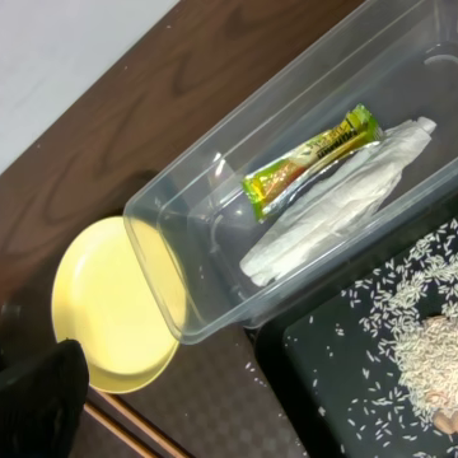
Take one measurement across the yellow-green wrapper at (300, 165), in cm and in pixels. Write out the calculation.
Real span ≈ 13.1 cm
Opposite edges: (251, 200), (372, 115)
Apparent span = √((372 − 251)² + (200 − 115)²) = 148 px
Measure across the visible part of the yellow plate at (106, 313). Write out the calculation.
Real span ≈ 18.1 cm
Opposite edges: (72, 241), (138, 388)
Apparent span = √((138 − 72)² + (388 − 241)²) = 161 px
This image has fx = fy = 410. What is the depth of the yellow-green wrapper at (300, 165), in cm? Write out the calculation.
Distance from the camera = focal length × real span / apparent span = 410 × 13.1 / 148 = 36.3 cm
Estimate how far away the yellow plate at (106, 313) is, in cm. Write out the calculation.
Distance from the camera = focal length × real span / apparent span = 410 × 18.1 / 161 = 46.1 cm
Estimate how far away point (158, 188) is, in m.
0.343
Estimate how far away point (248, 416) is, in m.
0.388
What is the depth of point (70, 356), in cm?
9.0
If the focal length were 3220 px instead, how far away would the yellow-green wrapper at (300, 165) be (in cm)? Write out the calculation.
Distance from the camera = focal length × real span / apparent span = 3220 × 13.1 / 148 = 285.0 cm
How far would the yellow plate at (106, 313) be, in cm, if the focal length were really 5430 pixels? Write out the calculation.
Distance from the camera = focal length × real span / apparent span = 5430 × 18.1 / 161 = 610.5 cm
